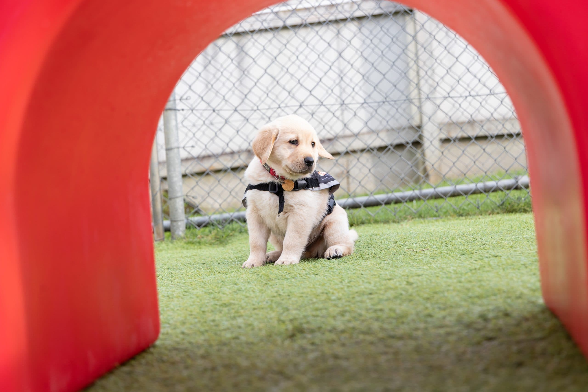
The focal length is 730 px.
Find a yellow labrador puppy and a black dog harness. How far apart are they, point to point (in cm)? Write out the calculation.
Yellow labrador puppy: pixel (292, 198), depth ≈ 147.9 cm
Black dog harness: pixel (299, 186), depth ≈ 149.6 cm
Gap in the image plane ≈ 2.9 cm
Depth gap = 149.6 - 147.9 = 1.7 cm
Total distance = √(gap in the image plane² + depth gap²) = √(2.9² + 1.7²) = 3.4 cm
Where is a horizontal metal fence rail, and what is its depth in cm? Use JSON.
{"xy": [384, 199], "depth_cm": 205.3}
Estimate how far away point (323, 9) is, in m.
2.54
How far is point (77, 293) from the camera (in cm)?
89.6
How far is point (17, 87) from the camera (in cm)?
82.4
